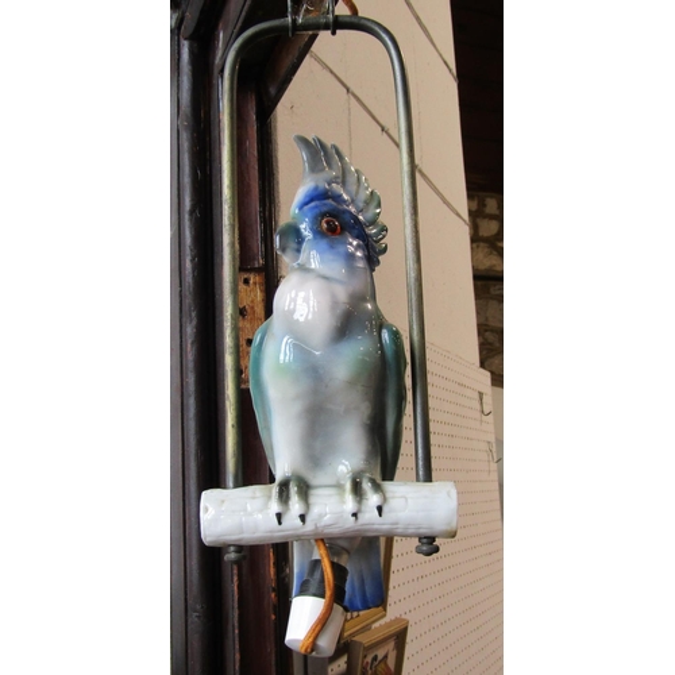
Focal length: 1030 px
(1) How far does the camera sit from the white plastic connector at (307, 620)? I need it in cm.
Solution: About 84.0 cm from the camera.
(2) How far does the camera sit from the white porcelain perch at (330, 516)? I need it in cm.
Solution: About 81.6 cm from the camera.
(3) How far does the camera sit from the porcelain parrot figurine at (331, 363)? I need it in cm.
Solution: About 85.8 cm from the camera.
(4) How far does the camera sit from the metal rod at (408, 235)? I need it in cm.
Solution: About 86.9 cm from the camera.
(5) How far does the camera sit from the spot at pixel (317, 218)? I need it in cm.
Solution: About 90.5 cm from the camera.
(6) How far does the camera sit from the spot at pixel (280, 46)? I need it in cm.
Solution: About 106.8 cm from the camera.
